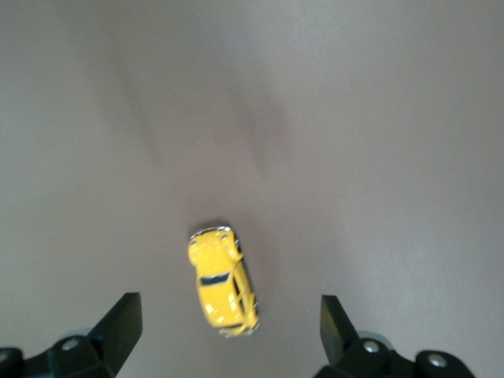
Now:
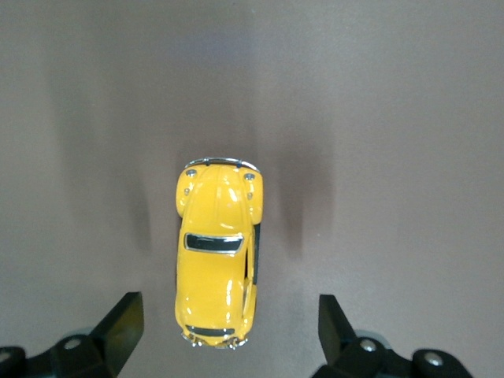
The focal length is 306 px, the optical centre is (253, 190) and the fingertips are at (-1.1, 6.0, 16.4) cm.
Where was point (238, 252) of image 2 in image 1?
[228, 281]
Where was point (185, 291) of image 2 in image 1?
[208, 309]
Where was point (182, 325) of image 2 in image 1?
[214, 328]
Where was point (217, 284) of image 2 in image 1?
[223, 301]
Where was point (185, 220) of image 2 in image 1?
[197, 270]
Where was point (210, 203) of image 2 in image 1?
[207, 257]
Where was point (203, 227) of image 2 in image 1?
[207, 272]
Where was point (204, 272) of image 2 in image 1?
[214, 296]
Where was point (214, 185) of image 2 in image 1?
[206, 246]
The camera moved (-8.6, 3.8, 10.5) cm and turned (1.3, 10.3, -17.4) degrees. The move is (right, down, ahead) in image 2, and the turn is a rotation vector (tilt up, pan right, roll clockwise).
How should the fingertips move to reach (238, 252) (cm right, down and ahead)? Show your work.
Match in image 1: (228, 281)
Lens distortion: small
Corrected for the turn = (228, 281) rotated by (-1.3, -10.3, 17.4) degrees = (143, 272)
Parallax in x = 143 − 238 = -95 px
Pixels from centre = 143 − 253 = -110 px
Depth = (focal length × move right − pixels from centre × move ahead) ÷ parallax = (306 × (-8.6) − (-110) × 10.5) ÷ (-95) = (-2631.6 − (-1155)) ÷ (-95) = -1476.6 ÷ (-95) = 15.5 cm
Right of the camera = (x − centre x) × depth ÷ focal length = (238 − 253) × 15.5 ÷ 306 = -0.8 cm
Down from the camera = (y − centre y) × depth ÷ focal length = (252 − 190) × 15.5 ÷ 306 = 3.1 cm
From the fingertips = (right, down, depth) − fingertips = (-0.8, 3.1, 15.5) − (-1.1, 6.0, 16.4) = (0.3, -2.9, -0.9) cm
Between the fingers? no
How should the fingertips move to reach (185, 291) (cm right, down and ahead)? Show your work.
Match in image 1: (208, 309)
Lens distortion: small
Corrected for the turn = (208, 309) rotated by (-1.3, -10.3, 17.4) degrees = (112, 295)
Parallax in x = 112 − 185 = -73 px
Pixels from centre = 112 − 253 = -141 px
Depth = (focal length × move right − pixels from centre × move ahead) ÷ parallax = (306 × (-8.6) − (-141) × 10.5) ÷ (-73) = (-2631.6 − (-1480.5)) ÷ (-73) = -1151.1 ÷ (-73) = 15.8 cm
Right of the camera = (x − centre x) × depth ÷ focal length = (185 − 253) × 15.8 ÷ 306 = -3.5 cm
Down from the camera = (y − centre y) × depth ÷ focal length = (291 − 190) × 15.8 ÷ 306 = 5.2 cm
From the fingertips = (right, down, depth) − fingertips = (-3.5, 5.2, 15.8) − (-1.1, 6.0, 16.4) = (-2.4, -0.8, -0.6) cm
Between the fingers? maybe
